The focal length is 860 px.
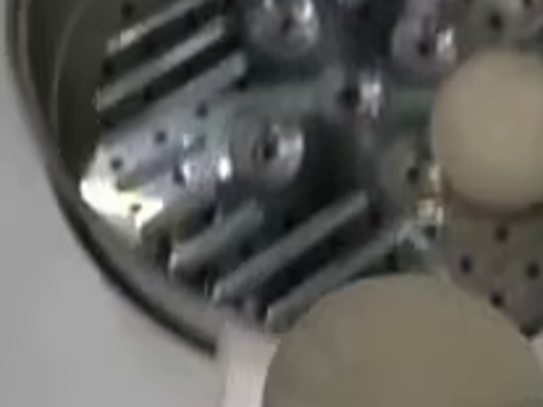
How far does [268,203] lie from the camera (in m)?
0.409

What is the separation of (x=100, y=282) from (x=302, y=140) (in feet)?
0.615

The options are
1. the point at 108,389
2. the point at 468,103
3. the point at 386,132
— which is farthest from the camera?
the point at 108,389

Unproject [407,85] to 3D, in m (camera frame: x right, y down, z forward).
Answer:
(0.070, -0.060, 0.435)

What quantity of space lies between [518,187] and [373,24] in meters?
0.121

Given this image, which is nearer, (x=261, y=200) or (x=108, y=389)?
(x=261, y=200)

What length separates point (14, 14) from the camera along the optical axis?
36.3cm

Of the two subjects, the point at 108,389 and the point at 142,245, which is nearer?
the point at 142,245

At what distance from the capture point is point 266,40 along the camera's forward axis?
1.454ft

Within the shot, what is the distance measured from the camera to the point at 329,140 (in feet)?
1.382

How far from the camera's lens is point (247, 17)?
449 mm

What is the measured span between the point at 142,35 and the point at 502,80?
0.181 metres

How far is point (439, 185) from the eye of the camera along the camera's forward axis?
413 mm

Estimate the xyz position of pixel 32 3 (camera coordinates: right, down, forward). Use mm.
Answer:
(-100, -84, 379)

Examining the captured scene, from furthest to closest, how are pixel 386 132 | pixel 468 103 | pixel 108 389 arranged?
pixel 108 389
pixel 386 132
pixel 468 103

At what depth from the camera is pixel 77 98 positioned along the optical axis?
1.397ft

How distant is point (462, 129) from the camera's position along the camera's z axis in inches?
15.41

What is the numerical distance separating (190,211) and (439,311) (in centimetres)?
19.4

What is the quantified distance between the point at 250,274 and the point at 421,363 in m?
0.177

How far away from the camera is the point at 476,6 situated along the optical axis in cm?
45.5

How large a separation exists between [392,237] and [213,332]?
0.380 feet

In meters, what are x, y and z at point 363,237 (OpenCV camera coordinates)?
(0.044, 0.016, 0.403)

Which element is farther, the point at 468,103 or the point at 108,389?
the point at 108,389
